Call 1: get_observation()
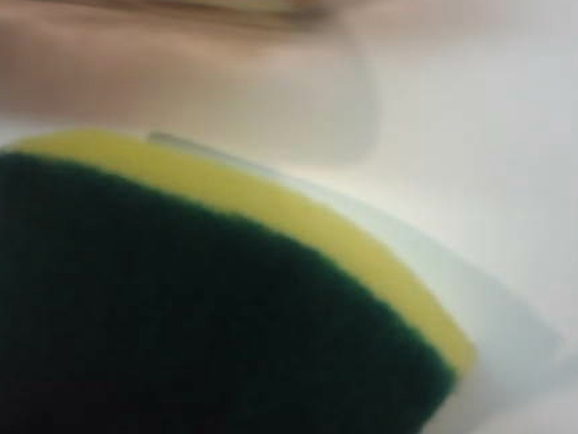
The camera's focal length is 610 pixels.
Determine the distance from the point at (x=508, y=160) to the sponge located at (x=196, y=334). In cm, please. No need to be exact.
approximately 5 cm
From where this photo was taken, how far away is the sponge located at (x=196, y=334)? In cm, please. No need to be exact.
approximately 8 cm
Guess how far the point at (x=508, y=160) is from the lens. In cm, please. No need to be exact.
approximately 9 cm
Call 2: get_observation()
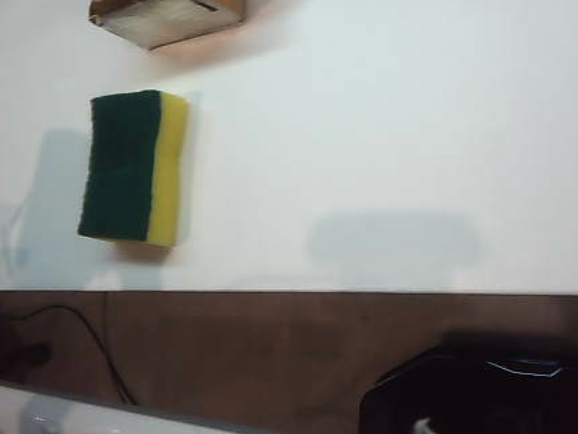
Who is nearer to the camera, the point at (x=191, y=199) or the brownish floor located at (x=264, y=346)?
the point at (x=191, y=199)
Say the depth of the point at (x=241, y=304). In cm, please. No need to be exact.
approximately 132 cm
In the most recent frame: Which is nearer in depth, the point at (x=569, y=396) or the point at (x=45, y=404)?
the point at (x=45, y=404)
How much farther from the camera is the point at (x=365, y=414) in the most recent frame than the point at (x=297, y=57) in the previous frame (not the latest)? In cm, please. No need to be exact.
99 cm
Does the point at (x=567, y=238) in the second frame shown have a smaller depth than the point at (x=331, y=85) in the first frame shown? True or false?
false
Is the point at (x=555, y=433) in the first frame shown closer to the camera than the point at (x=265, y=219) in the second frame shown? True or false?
true
